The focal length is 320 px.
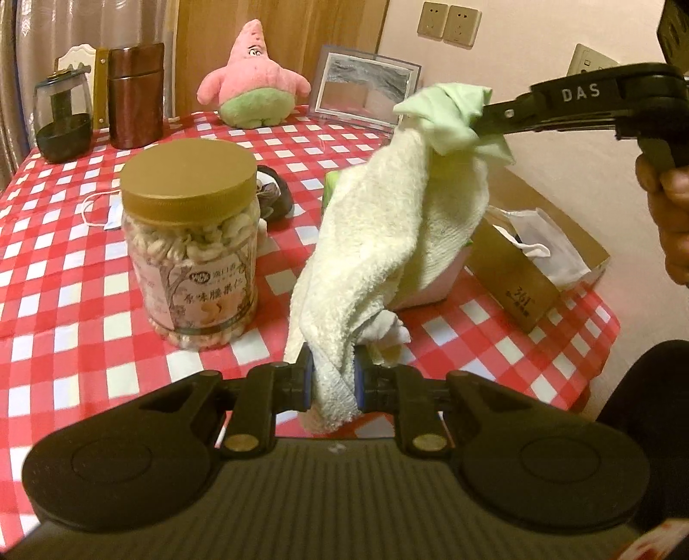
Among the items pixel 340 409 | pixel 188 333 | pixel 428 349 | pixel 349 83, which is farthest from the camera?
pixel 349 83

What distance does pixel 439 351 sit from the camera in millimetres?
266

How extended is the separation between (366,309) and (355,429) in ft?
0.369

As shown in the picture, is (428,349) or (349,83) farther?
(349,83)

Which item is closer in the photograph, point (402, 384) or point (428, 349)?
point (402, 384)

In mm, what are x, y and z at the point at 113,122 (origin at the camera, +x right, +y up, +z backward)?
(-397, 270, -424)

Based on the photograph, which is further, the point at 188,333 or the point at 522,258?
the point at 522,258

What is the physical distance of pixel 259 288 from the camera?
28.8 cm

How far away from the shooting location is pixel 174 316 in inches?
8.09

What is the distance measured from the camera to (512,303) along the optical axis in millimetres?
307

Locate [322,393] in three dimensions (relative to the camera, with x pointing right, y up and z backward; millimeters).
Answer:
(-5, -49, -123)

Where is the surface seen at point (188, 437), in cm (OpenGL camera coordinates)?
(-3.1, -3.5, -5.6)

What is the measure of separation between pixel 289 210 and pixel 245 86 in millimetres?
314

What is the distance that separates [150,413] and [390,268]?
0.364 ft

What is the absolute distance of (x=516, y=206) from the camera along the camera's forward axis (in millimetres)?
478

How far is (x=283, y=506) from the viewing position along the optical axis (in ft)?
0.136

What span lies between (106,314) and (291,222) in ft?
0.738

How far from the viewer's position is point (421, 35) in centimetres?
55.5

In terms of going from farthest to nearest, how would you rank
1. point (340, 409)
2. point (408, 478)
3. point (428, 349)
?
point (428, 349) → point (340, 409) → point (408, 478)

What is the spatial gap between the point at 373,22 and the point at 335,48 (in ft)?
0.623

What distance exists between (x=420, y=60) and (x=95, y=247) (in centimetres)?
71.2

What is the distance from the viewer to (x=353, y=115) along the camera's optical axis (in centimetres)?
63.4

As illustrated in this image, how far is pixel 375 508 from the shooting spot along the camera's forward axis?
0.136 feet
